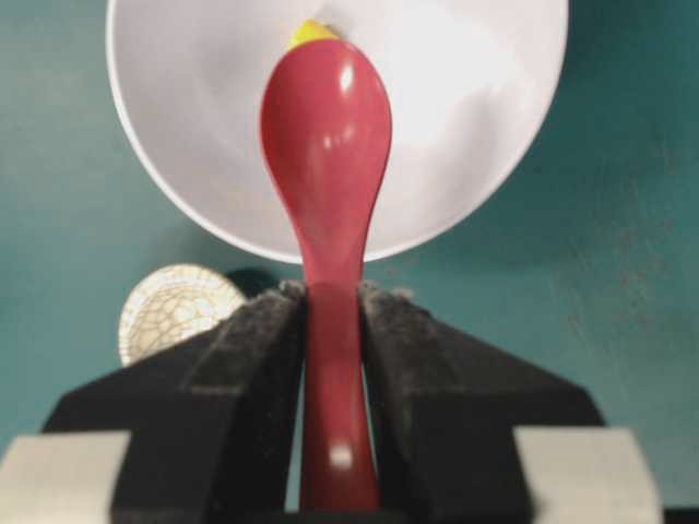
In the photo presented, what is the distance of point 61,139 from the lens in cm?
32.2

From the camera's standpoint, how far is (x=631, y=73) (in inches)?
10.48

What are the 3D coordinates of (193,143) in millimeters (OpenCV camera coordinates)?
(-53, -45, 248)

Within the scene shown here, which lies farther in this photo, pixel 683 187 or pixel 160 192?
pixel 160 192

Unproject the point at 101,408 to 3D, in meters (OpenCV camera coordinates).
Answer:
(-0.029, 0.016, 0.084)

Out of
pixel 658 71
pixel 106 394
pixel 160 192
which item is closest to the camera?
pixel 106 394

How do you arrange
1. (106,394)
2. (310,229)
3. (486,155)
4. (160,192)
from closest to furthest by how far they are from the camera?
(106,394)
(310,229)
(486,155)
(160,192)

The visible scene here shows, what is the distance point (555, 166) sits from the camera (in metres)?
0.276

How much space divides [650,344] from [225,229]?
170 mm

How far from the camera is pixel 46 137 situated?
32.3cm

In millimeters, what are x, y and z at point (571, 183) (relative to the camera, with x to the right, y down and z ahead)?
(88, -34, 275)

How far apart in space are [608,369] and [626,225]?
0.188 ft

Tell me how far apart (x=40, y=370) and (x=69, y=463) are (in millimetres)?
291

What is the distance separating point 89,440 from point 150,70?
0.627 ft

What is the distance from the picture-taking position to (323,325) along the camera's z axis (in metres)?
0.157

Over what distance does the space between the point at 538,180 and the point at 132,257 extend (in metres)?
0.180

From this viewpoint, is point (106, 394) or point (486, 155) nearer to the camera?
point (106, 394)

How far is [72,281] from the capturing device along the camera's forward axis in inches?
13.00

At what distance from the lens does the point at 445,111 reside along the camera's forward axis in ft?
0.849

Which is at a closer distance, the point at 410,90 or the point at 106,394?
the point at 106,394

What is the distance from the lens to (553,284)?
0.922ft

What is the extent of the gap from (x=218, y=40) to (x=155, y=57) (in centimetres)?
2.8

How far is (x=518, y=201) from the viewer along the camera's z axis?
281 millimetres
